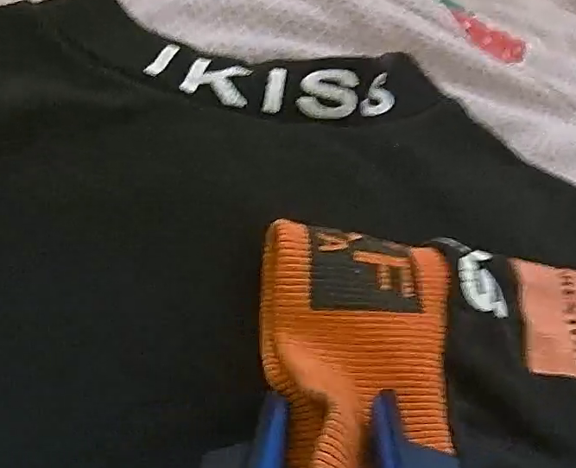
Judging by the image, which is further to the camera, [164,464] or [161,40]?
[161,40]

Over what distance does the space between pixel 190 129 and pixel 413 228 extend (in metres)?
0.08

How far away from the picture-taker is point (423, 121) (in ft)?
0.66

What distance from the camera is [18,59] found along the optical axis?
156mm

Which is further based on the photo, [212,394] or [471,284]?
[471,284]

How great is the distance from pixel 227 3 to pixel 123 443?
0.626ft

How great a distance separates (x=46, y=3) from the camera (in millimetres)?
171

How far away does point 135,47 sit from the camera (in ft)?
0.58

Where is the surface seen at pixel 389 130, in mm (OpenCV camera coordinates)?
(37, -39, 193)

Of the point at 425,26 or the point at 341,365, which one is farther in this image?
the point at 425,26

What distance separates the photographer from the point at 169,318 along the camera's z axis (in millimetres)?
124

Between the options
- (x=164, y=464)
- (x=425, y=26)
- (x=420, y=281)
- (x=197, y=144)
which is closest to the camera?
(x=164, y=464)

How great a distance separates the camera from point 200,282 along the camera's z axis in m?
0.13

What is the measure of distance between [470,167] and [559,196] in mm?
47

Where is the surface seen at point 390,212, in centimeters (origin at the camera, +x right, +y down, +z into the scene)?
(3.3, -0.7, 16.8)

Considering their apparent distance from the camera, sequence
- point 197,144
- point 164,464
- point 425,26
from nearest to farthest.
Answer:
point 164,464 → point 197,144 → point 425,26

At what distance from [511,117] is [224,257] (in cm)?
17.7

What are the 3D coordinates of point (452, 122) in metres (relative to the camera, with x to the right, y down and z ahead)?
(0.066, -0.046, 0.206)

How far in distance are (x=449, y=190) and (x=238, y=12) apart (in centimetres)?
12.1

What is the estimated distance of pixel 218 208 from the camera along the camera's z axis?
0.15 metres

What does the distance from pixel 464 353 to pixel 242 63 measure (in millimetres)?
125

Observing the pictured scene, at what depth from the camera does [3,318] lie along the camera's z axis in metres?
0.11

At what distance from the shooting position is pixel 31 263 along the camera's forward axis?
0.12 meters
